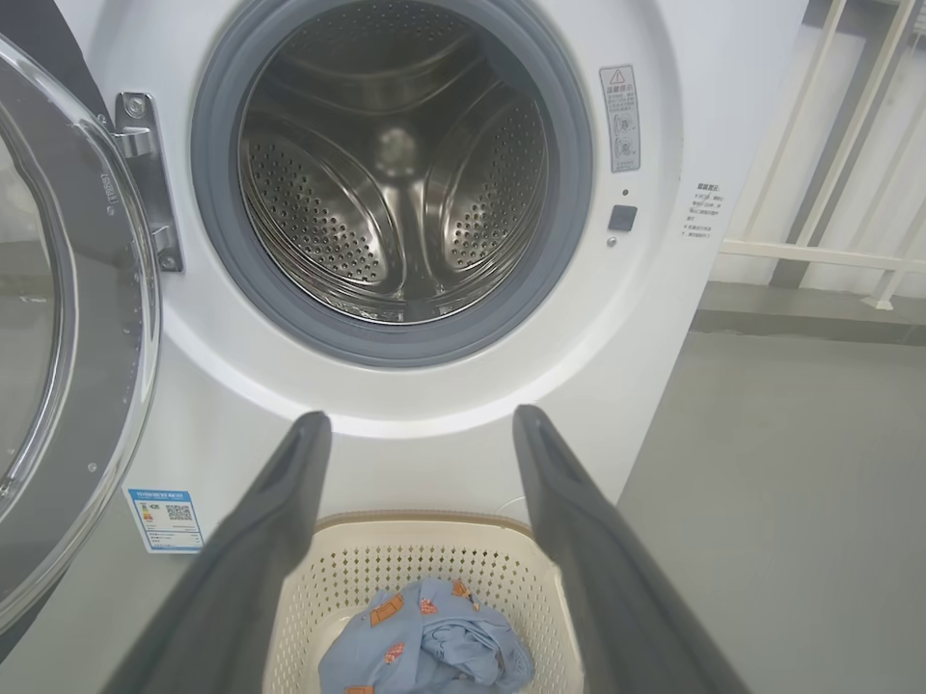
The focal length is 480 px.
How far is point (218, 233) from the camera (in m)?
0.377
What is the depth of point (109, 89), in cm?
31.9
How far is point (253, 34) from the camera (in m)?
0.306
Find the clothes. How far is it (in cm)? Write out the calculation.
Pixel: (424, 646)
Endpoints: (339, 635), (518, 635)
Apparent size = 518 − 339 = 179 px
Actual size ≈ 16.7 cm
Depth = focal length × actual size / apparent size = 480 × 16.7 / 179 = 44.8 cm
